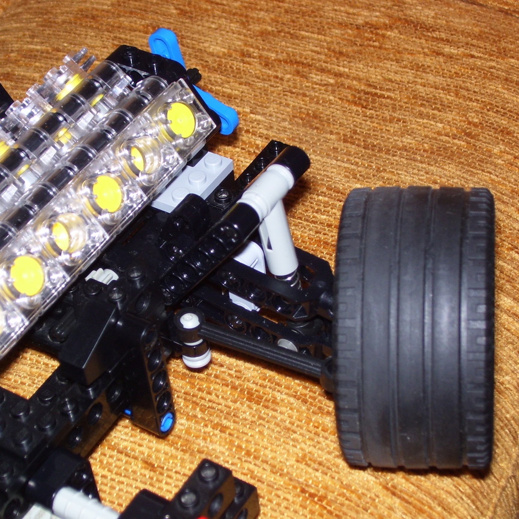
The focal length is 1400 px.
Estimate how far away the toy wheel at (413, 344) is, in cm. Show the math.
Edge pixels: (413, 186), (413, 468)
True size ~ 6.9 cm
Apparent size = 468 - 186 = 282 px
Distance from the camera = focal length * true size / apparent size = 1400 * 6.9 / 282 = 34.3 cm
